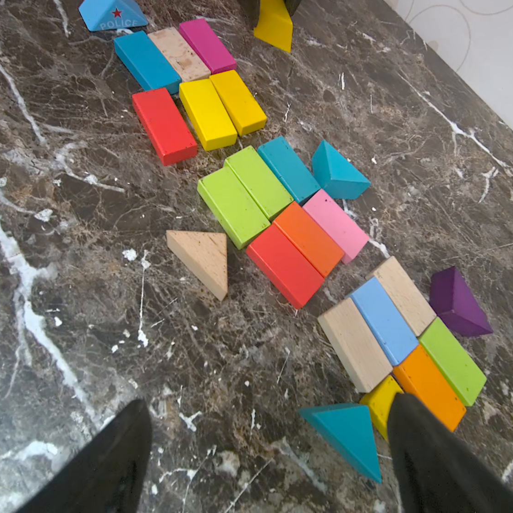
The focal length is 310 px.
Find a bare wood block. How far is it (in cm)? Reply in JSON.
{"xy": [348, 332], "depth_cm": 23.5}
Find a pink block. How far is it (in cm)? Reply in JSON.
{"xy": [321, 206], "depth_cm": 27.0}
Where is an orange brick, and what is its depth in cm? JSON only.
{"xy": [418, 376], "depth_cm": 23.7}
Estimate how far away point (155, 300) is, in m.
0.217
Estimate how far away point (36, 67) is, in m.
0.256
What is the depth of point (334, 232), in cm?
26.4
